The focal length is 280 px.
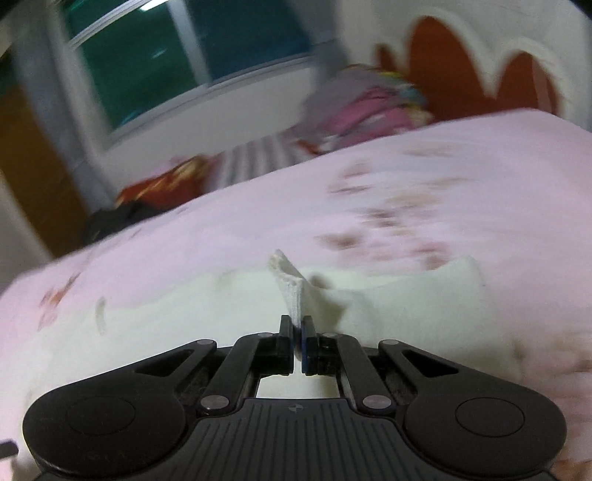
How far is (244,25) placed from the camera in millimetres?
1271

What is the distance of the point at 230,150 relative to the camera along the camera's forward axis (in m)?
1.66

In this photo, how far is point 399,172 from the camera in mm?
379

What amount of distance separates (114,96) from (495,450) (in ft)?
7.14

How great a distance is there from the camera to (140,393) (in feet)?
0.18

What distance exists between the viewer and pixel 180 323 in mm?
268

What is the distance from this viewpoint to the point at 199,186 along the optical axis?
121.1cm

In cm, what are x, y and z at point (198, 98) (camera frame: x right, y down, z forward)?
(-64.5, -103.5, 150.0)

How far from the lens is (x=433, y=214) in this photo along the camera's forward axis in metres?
0.29

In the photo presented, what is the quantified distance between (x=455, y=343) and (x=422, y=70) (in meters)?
1.38

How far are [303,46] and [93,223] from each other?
1.62m

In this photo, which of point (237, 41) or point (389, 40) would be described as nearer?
point (389, 40)

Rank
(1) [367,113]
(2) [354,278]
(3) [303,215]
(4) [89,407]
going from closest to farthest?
(4) [89,407] → (2) [354,278] → (3) [303,215] → (1) [367,113]

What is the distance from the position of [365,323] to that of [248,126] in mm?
1761

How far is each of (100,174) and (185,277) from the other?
74.67 inches

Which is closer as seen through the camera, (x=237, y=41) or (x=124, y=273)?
(x=124, y=273)

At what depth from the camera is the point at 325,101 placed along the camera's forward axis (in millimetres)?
1274

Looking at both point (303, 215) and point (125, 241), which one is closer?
point (303, 215)

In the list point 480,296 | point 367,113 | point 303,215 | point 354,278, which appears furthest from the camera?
point 367,113

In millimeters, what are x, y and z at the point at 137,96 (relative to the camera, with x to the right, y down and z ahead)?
(-1088, -1091, 1404)

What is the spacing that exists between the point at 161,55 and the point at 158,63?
0.204 ft

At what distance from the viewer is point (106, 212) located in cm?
104.9

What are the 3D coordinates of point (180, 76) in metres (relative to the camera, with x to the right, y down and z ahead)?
(-0.763, -1.189, 1.403)
